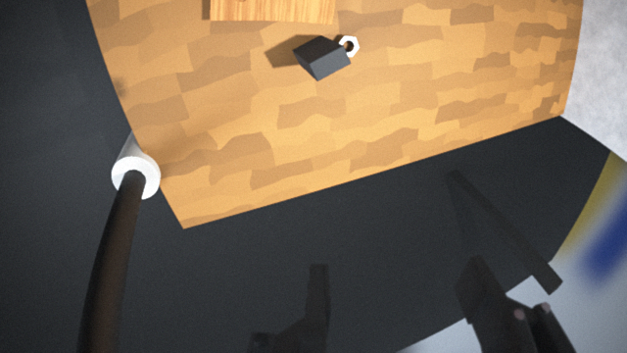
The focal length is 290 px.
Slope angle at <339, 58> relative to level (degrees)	0
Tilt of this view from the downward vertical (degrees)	39
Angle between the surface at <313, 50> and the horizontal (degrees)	90
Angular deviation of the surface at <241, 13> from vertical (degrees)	90
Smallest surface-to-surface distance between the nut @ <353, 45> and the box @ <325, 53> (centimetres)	1.3
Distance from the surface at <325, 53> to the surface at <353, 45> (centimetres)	10.9
